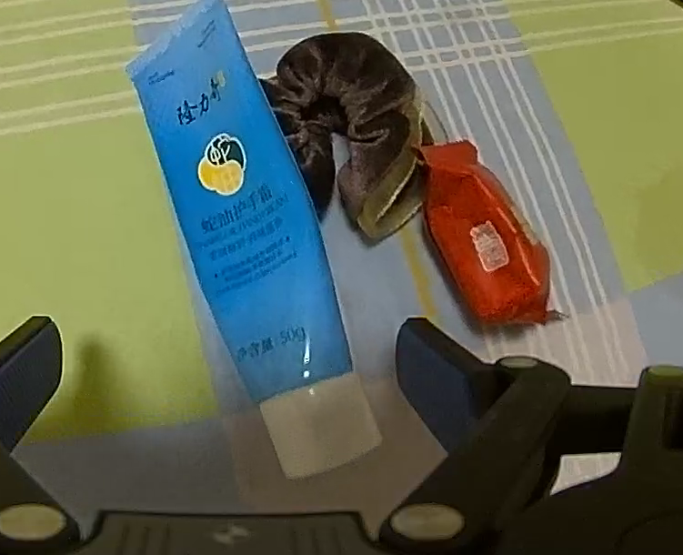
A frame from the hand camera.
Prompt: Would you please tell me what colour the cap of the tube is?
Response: White or off-white

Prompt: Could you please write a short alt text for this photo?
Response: A gripper hovers over a few small items lying on a checked cloth.

Prompt: Determine the distance from the scrunchie at (354, 116) to the spot at pixel (493, 105). (Unit: meters) Answer in a sentence.
Response: A string stretched from the scrunchie at (354, 116) to the spot at pixel (493, 105) would measure 0.075 m.

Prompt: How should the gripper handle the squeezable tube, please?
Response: Grip it gently across its body, without squeezing hard enough to force out the contents.

